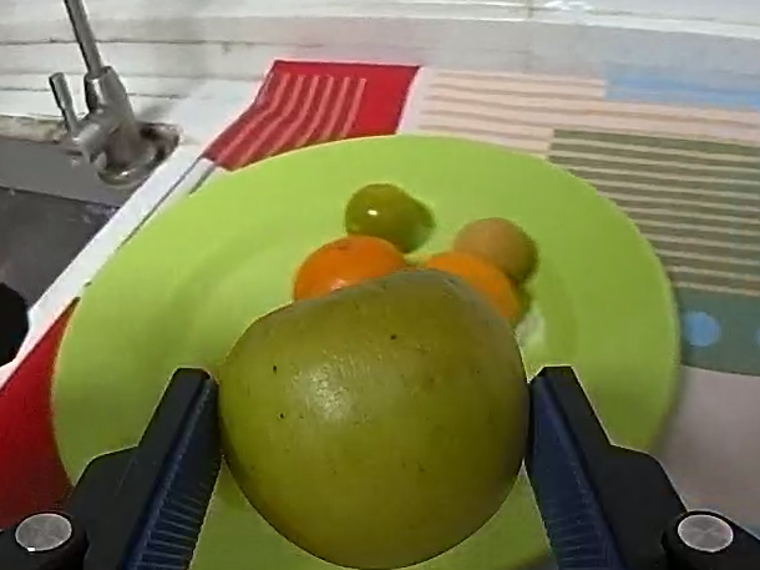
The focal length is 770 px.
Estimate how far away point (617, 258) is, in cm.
27.2
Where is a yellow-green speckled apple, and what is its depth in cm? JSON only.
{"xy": [375, 424], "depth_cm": 10.0}
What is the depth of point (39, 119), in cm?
49.3
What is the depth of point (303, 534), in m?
0.105
